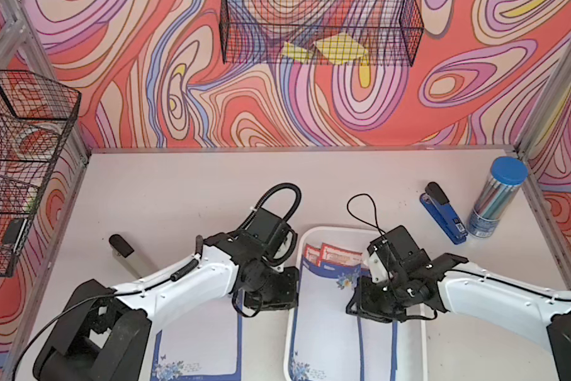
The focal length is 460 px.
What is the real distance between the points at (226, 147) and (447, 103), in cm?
58.9
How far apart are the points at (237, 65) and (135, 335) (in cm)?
77.9
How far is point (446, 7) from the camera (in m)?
0.98
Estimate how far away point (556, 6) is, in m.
0.98
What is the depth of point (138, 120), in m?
1.20
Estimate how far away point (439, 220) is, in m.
1.07
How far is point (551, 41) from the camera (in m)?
1.03
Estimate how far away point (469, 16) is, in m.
1.00
